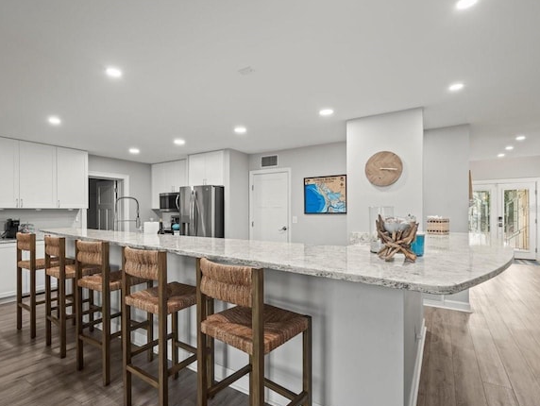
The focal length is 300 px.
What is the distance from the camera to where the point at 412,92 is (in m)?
2.80

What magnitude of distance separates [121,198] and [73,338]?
363 centimetres

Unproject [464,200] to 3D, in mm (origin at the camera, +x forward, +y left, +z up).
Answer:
(3866, -2498, 28)

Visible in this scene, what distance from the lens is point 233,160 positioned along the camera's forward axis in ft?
17.7

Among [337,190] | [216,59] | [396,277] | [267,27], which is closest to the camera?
[396,277]

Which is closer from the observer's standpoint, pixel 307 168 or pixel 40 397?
pixel 40 397

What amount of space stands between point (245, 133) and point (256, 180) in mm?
1596

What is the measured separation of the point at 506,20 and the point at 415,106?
1421mm

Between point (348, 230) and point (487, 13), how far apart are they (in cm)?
239

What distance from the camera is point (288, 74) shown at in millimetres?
2420

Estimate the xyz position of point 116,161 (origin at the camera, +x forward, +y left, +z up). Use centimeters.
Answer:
(600, 315, 84)

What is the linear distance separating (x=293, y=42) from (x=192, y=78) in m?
0.95

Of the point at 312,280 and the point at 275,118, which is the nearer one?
the point at 312,280

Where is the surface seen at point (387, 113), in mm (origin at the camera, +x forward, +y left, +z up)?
(3403, -1326, 1008)

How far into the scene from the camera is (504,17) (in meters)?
1.74

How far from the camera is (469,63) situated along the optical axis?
89.9 inches

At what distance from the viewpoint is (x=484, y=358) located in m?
2.60

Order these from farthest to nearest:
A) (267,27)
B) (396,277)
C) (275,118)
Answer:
(275,118)
(267,27)
(396,277)

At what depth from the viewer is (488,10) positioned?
5.52 feet

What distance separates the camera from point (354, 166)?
3643 millimetres

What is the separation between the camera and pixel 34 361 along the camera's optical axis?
7.83ft

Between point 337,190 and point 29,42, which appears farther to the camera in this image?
point 337,190

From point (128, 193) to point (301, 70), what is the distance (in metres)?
5.11
